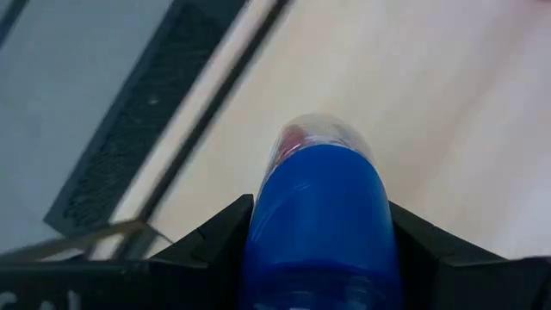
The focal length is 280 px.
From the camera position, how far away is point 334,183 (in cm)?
7.8

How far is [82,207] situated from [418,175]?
23.82 inches

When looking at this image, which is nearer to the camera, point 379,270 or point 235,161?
point 379,270

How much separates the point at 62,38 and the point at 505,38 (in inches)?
59.05

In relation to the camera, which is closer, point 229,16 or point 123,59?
point 229,16

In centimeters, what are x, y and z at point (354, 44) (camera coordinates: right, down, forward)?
(5.1, -7.6, 18.6)

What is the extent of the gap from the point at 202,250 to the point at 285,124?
135 mm

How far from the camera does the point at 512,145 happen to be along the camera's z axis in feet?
0.570

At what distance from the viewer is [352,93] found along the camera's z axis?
185 millimetres

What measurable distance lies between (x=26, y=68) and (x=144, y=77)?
1.066m

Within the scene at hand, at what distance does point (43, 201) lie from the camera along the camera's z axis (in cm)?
113.0

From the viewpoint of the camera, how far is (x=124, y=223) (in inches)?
8.34

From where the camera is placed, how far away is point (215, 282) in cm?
6.1

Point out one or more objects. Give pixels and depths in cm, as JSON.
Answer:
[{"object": "blue lid", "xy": [318, 225], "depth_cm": 6.9}]

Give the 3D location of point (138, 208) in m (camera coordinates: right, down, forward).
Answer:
(-0.105, 0.038, 0.207)

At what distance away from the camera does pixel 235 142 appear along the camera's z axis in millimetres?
192

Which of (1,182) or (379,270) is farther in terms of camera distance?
(1,182)

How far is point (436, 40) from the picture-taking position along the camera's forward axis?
18.0 cm
